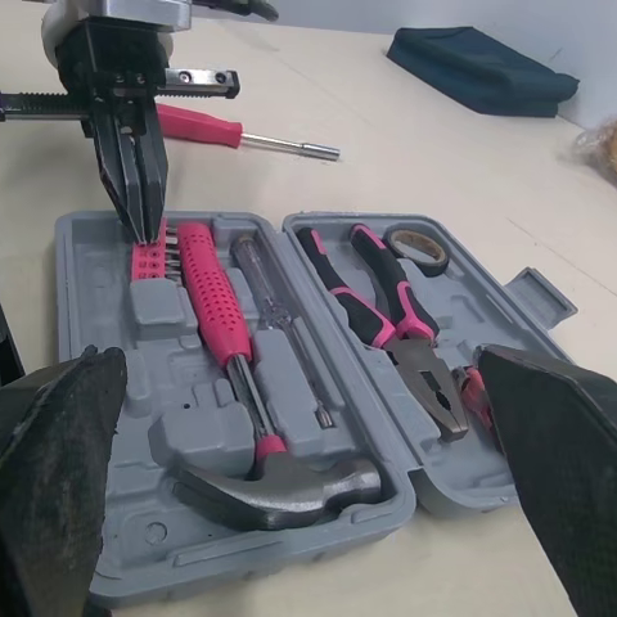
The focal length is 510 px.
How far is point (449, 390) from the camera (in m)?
0.24
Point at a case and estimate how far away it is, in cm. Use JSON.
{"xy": [181, 417], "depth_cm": 20.2}
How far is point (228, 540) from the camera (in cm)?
16.9
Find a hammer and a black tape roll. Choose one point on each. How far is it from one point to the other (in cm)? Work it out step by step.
Hammer: at (284, 495), depth ≈ 18.8 cm
Black tape roll: at (410, 244), depth ≈ 35.6 cm
Offset in the image plane ≈ 14.8 cm
Depth offset = 35.6 - 18.8 = 16.8 cm
Total distance = √(offset in the image plane² + depth offset²) = √(14.8² + 16.8²) = 22.4 cm
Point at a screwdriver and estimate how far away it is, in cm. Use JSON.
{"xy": [189, 125], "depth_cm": 41.7}
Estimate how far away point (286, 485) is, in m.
0.19
